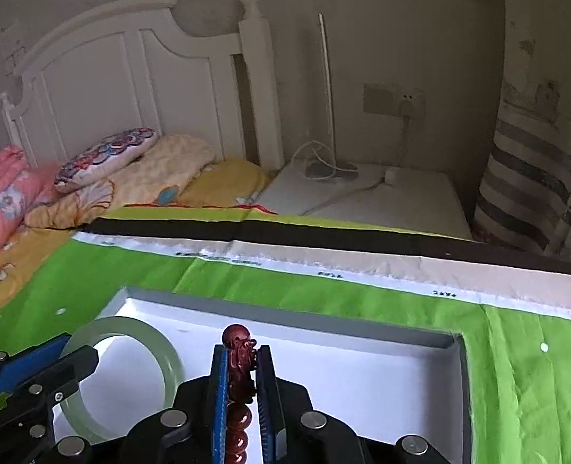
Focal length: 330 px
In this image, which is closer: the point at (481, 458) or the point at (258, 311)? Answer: The point at (481, 458).
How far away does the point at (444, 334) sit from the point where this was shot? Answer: 21.0cm.
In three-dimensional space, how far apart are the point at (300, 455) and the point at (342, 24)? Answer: 98.4cm.
